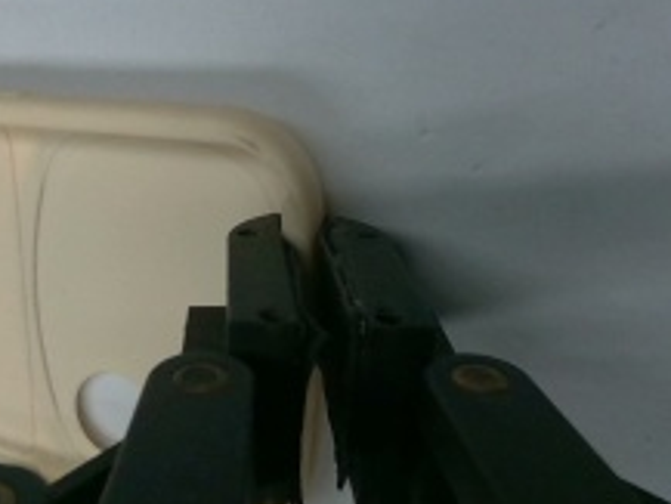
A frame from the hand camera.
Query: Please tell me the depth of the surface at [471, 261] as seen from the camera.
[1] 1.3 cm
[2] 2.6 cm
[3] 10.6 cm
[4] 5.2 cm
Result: [3]
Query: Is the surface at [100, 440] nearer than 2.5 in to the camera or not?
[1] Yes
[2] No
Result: [2]
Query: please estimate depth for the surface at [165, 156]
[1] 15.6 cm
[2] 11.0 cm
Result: [2]
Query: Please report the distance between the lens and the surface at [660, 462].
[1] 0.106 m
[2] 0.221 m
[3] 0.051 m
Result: [1]
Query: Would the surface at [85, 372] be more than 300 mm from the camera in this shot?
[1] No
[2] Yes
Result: [1]
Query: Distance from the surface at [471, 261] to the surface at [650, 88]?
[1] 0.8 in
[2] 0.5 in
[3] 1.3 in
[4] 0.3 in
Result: [3]
